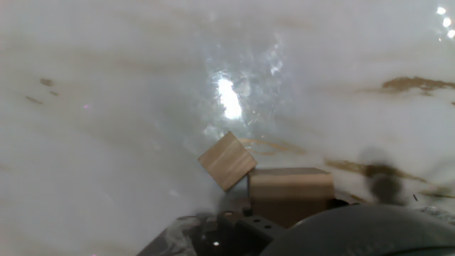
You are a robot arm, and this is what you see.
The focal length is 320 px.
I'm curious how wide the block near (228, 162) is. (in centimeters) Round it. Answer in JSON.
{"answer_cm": 3}
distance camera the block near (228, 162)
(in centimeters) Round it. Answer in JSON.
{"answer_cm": 22}
